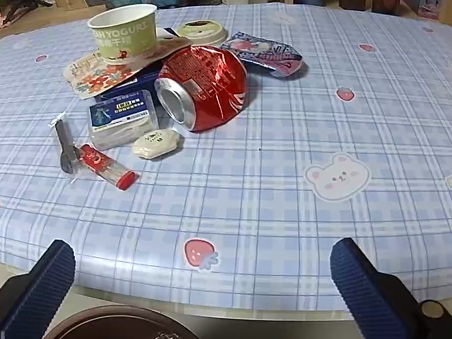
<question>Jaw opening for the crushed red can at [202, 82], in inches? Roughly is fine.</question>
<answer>Just about 4 inches.</answer>
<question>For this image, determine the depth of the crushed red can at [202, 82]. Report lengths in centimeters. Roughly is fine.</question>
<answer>It's roughly 37 centimeters from the lens.</answer>
